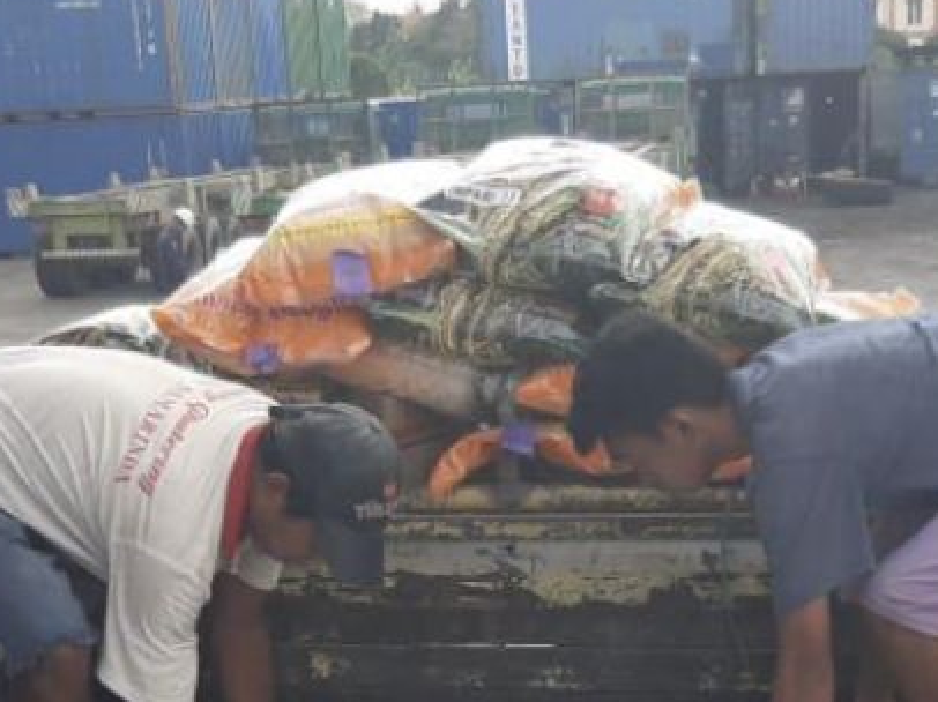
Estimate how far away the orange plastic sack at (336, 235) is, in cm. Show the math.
Edge pixels: (238, 282), (457, 246)
Real size ≈ 37.4 cm
Size in the image = √((457 − 238)² + (282 − 246)²) = 222 px
Focal length ≈ 2120 px
Depth = focal length × real size / size in the image = 2120 × 37.4 / 222 = 357.2 cm
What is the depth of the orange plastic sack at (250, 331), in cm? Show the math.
Edge pixels: (215, 258), (353, 362)
Real size ≈ 29.1 cm
Size in the image = √((353 − 215)² + (362 − 258)²) = 173 px
Depth = focal length × real size / size in the image = 2120 × 29.1 / 173 = 356.6 cm
